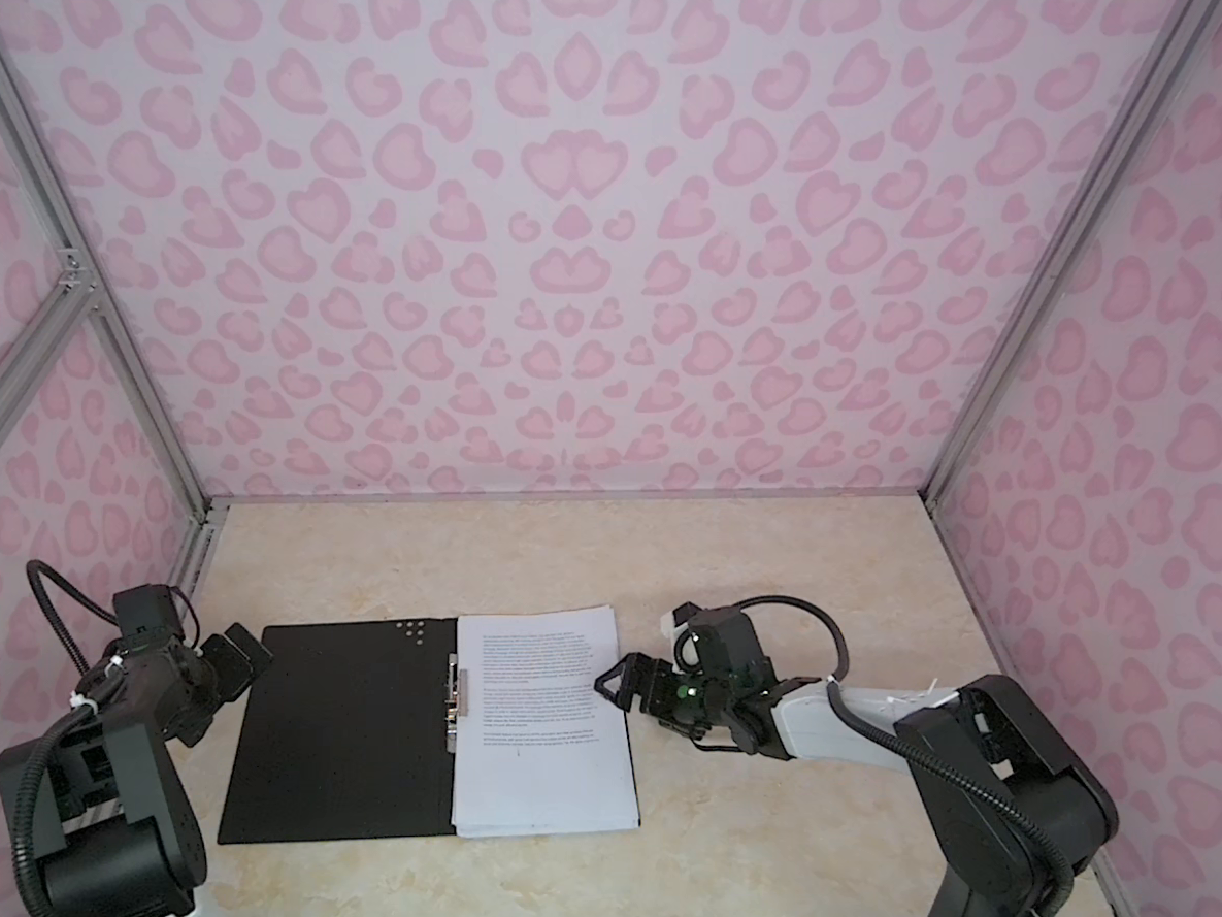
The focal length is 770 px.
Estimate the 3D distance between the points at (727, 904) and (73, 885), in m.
0.644
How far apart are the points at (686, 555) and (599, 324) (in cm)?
36.1
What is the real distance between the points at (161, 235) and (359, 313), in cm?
24.8
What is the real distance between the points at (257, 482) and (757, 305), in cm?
80.1
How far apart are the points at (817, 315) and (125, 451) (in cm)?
96.8
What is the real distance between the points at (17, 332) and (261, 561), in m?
0.439
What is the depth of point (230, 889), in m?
0.855
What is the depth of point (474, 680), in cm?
101.2
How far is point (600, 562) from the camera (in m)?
1.156
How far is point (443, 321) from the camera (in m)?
1.038
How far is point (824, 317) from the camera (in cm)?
103.0
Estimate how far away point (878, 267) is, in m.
0.981
